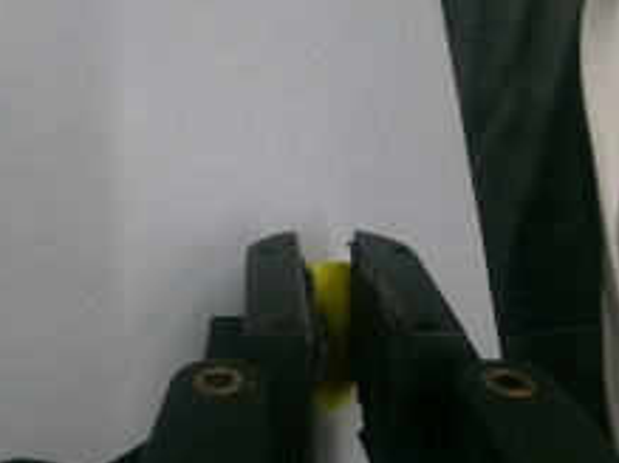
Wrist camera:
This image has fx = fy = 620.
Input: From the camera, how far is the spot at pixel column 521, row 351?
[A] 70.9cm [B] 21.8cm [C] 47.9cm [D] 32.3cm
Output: B
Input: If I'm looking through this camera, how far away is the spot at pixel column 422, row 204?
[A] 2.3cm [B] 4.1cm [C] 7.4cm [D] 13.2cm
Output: D
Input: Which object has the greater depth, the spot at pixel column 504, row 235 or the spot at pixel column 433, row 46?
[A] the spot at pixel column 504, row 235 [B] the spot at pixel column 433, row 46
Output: A
